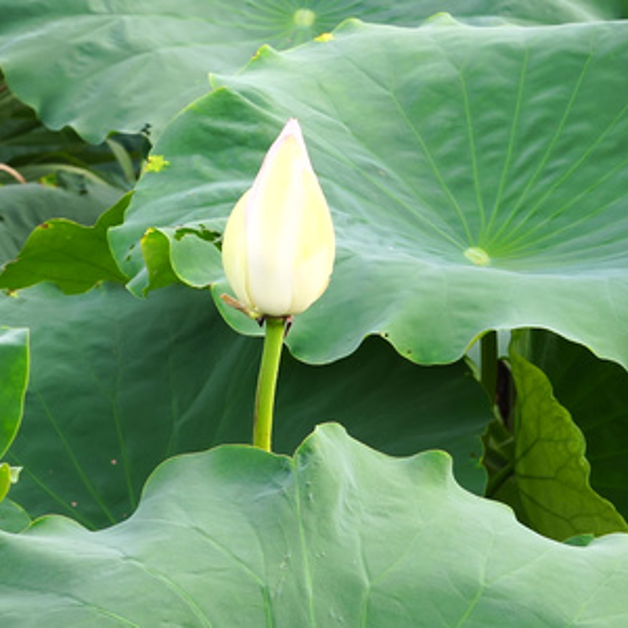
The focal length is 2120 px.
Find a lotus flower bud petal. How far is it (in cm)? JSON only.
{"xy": [281, 233], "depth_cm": 120.3}
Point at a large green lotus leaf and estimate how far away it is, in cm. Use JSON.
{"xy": [526, 189], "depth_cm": 161.2}
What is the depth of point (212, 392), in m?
1.57
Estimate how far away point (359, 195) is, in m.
1.58
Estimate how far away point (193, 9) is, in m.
1.96
